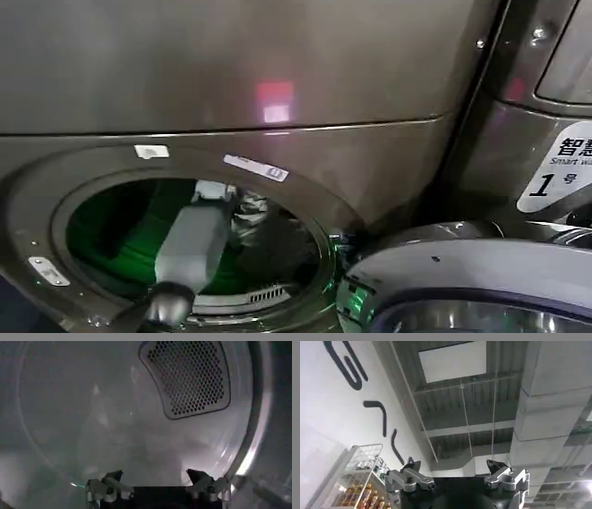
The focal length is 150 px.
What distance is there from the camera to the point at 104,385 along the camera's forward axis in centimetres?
32.8

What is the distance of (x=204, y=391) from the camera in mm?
354

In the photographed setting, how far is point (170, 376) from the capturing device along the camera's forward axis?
0.341 metres

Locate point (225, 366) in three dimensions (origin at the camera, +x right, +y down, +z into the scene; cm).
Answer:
(18.4, -14.1, 34.8)

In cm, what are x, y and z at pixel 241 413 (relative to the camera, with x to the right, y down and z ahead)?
(23.8, -3.3, 37.4)

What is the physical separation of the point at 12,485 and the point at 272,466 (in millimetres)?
537

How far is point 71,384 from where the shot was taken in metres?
0.313

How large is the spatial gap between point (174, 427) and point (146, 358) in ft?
0.563

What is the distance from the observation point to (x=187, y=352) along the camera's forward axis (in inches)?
13.17

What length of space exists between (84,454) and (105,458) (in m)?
0.048

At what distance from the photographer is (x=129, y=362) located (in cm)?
32.3

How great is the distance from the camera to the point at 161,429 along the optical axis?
37.0 centimetres

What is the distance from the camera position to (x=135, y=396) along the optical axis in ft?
1.130

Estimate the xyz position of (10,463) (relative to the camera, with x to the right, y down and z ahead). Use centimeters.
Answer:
(-26.3, 7.1, 29.0)

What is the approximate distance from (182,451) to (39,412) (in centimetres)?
33.8

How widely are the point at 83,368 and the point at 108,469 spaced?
23.2cm

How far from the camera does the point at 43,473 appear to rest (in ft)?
1.068

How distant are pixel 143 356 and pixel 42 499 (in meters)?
0.368
